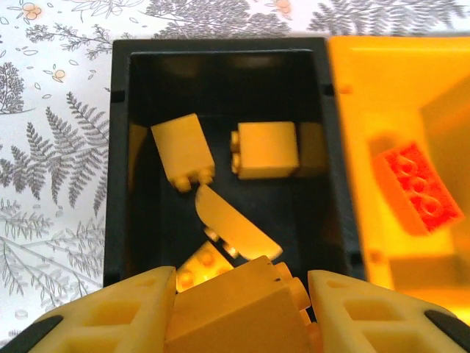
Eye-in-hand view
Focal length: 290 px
Would a right-to-left scan of this photo reach the yellow brick @ [228, 323] before the red brick @ [415, 187]?
=> no
Which side, left or right, should the arm veer to avoid clipping the black bin @ [117, 147]?
=> right
Which way would a fan aimed from the yellow brick @ [228, 323] at the red brick @ [415, 187] push the air, right or left as seen by the camera?
=> right
First claim: the red brick @ [415, 187] is closer to the camera than the yellow brick @ [228, 323]. Second claim: the yellow brick @ [228, 323] is closer to the camera than the red brick @ [415, 187]. Which should be rejected, the second claim or the first claim?
=> the first claim
If a flash went off at the camera, which object would its light reach last, the red brick @ [415, 187] or the yellow brick @ [228, 323]?
=> the red brick
Reading the photo left to right like a line of English text, do you come to the orange bin @ [367, 73] after or before the photo's centre?
=> after
